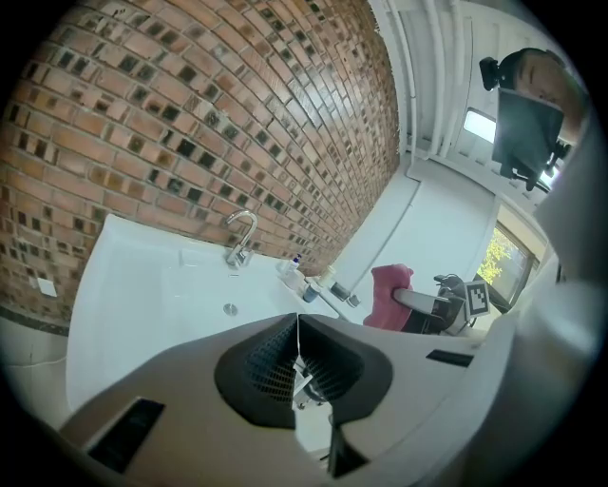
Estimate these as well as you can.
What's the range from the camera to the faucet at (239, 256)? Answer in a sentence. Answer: From the viewpoint of this photo, the faucet at (239, 256) is 0.60 meters away.
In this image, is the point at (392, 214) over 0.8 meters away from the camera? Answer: yes
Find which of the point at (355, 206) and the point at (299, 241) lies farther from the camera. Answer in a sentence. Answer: In terms of distance to the camera, between the point at (355, 206) and the point at (299, 241) the larger belongs to the point at (355, 206).
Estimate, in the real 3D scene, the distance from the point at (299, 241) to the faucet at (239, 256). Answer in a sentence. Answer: The estimated distance from the faucet at (239, 256) to the point at (299, 241) is 0.49 meters.
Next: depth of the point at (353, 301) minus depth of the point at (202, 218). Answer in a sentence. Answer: Measured from the camera, the point at (353, 301) sits behind the point at (202, 218) by 0.83 meters.
